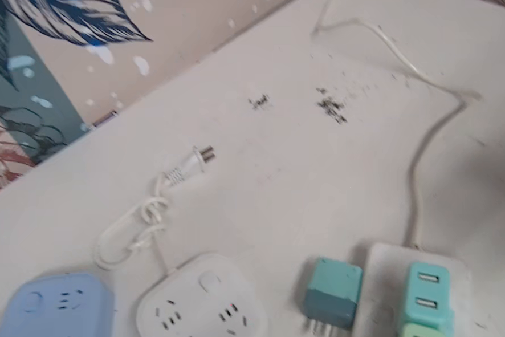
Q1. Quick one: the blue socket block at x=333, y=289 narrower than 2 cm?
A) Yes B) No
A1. B

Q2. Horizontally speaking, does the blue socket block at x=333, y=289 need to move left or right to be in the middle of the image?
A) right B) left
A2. B

